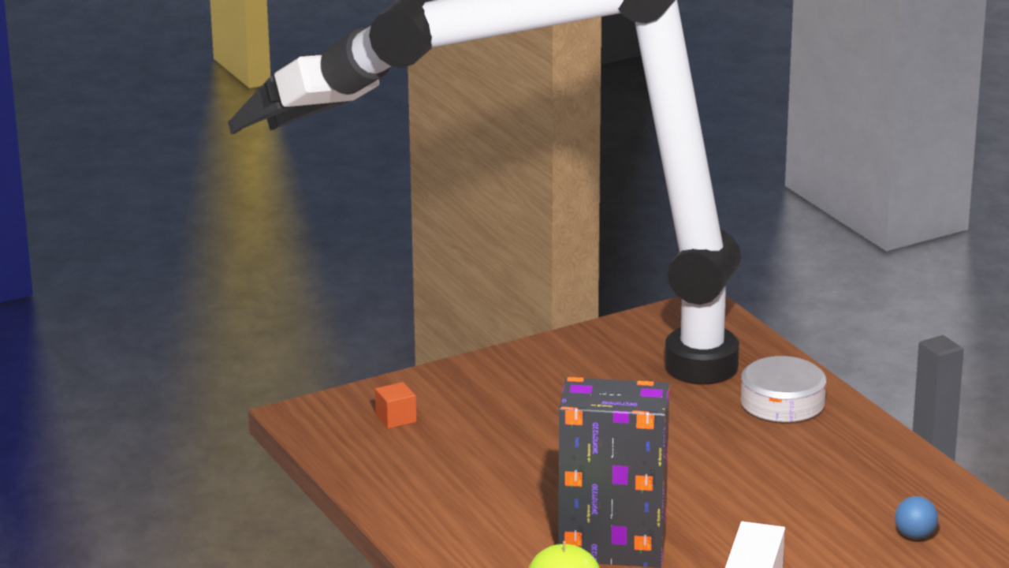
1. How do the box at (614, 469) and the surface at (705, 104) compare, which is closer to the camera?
The box at (614, 469).
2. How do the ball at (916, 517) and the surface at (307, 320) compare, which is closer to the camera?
The ball at (916, 517).
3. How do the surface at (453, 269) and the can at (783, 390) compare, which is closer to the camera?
The can at (783, 390).
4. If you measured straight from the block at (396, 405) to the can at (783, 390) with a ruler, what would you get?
0.39 m.
